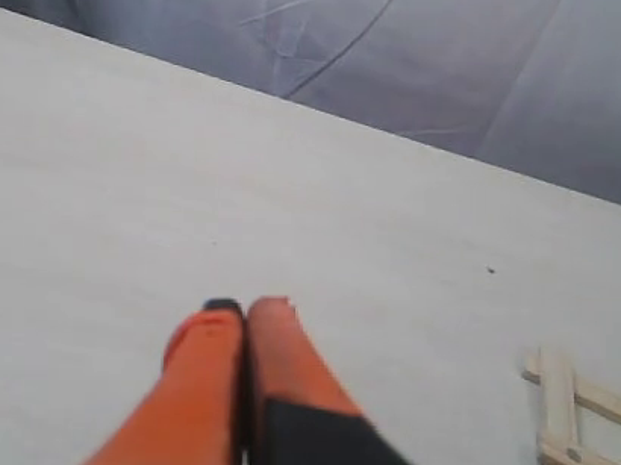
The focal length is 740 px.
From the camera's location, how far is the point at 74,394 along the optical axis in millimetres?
349

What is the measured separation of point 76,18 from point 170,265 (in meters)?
0.556

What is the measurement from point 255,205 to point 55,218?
0.150m

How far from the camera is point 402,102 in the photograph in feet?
2.835

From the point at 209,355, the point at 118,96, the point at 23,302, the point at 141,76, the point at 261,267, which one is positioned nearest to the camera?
the point at 209,355

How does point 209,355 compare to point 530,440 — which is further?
point 530,440

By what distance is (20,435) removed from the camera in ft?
1.055

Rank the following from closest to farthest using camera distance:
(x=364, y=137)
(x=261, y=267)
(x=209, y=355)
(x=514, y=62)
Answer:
1. (x=209, y=355)
2. (x=261, y=267)
3. (x=364, y=137)
4. (x=514, y=62)

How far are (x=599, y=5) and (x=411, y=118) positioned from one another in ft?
0.742

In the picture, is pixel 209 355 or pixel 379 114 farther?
pixel 379 114

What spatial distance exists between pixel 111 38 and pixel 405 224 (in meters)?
0.462

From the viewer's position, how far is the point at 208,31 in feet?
2.666

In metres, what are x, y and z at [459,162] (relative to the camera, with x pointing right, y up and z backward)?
(0.144, 0.068, -0.738)

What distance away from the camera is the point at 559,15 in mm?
806

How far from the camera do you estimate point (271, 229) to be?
0.519 m

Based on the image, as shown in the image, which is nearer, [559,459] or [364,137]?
[559,459]

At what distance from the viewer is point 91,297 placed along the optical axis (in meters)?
0.401

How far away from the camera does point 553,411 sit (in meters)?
0.468

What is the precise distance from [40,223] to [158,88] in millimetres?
231

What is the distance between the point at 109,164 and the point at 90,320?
154mm

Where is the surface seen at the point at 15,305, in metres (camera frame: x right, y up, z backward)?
(-0.150, -0.037, -0.375)

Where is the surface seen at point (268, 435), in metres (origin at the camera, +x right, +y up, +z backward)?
(-0.005, -0.021, -0.082)

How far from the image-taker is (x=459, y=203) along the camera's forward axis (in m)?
0.663
